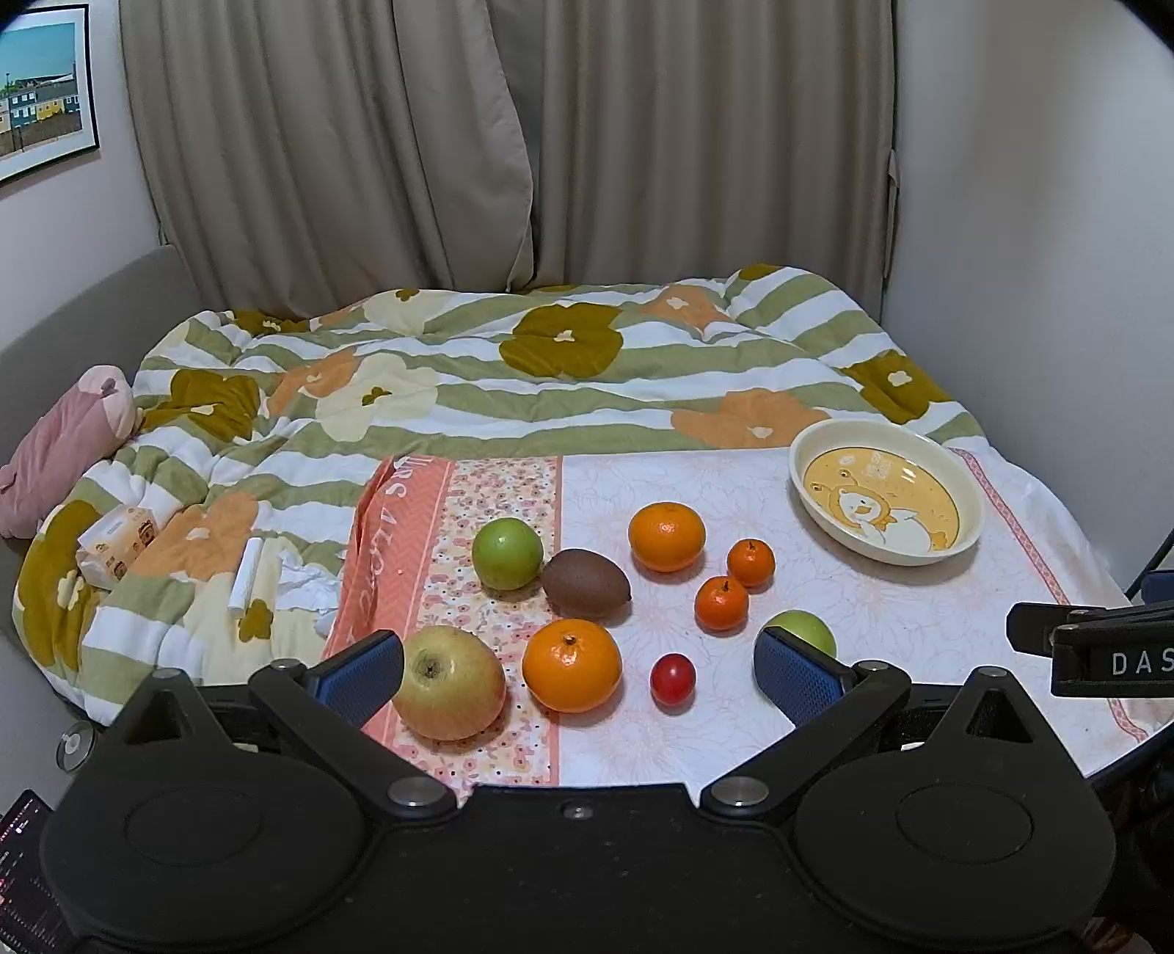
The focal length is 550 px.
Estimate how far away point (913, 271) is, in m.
1.205
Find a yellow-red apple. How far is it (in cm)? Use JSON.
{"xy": [449, 683], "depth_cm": 29.8}
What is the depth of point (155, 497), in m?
0.763
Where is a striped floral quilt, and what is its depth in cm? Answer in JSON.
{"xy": [514, 368], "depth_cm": 107.3}
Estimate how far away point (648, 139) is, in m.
1.191
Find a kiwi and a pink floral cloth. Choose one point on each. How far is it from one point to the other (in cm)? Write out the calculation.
Kiwi: at (585, 582), depth ≈ 38.0 cm
Pink floral cloth: at (808, 588), depth ≈ 39.9 cm
Gap across the image ≈ 17.5 cm
Depth gap = 39.9 - 38.0 = 1.9 cm
Distance = √(gap across the image² + depth gap²) = √(17.5² + 1.9²) = 17.6 cm
